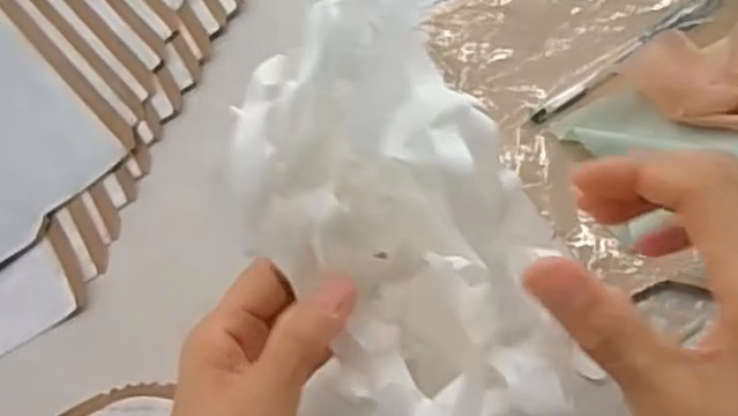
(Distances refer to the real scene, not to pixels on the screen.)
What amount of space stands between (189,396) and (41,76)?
284 mm

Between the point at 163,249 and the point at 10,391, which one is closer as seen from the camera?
the point at 10,391

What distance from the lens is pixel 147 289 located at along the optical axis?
1.524 ft

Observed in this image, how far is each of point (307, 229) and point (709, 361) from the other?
147 millimetres

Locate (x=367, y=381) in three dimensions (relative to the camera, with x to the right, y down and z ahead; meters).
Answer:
(0.000, 0.066, 0.301)

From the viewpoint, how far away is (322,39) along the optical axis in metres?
0.30

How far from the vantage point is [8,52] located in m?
0.51

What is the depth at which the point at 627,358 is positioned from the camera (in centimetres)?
22.9

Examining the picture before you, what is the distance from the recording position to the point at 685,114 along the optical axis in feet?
1.47

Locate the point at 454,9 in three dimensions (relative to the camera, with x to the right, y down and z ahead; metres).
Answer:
(0.055, -0.127, 0.521)

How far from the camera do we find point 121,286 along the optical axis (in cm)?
46.2

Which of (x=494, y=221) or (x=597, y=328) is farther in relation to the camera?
(x=494, y=221)

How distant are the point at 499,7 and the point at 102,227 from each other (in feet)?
0.92

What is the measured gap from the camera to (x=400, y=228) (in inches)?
12.28

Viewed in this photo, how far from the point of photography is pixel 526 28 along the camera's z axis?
0.50m

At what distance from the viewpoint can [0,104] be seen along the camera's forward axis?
1.622 ft

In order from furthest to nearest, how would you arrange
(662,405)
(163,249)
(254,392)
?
(163,249) → (254,392) → (662,405)

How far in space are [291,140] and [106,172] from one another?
0.23 meters

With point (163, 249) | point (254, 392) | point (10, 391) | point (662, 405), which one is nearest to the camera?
point (662, 405)

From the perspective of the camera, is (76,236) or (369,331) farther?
(76,236)

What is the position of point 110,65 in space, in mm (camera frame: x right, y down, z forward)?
(-159, -87, 510)

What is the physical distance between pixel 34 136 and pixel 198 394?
25.5 cm

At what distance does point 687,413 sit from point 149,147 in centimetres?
36.3
